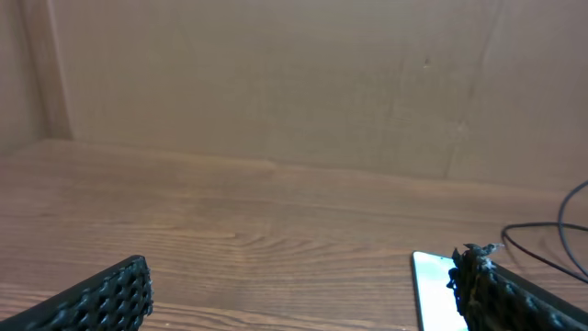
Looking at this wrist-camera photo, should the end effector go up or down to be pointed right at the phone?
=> Down.
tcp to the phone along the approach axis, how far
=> 5.4 inches.
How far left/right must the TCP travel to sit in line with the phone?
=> Right 5.9 inches.
